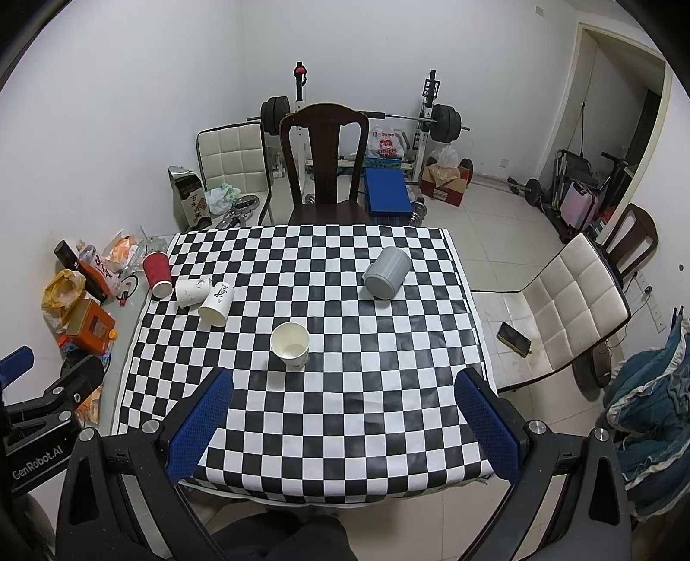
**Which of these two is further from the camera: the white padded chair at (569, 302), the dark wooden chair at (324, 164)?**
The dark wooden chair.

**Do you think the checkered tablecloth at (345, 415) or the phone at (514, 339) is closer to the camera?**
The checkered tablecloth.

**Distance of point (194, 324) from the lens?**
Roughly 0.60 meters.

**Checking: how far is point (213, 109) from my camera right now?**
Roughly 1.33 meters.

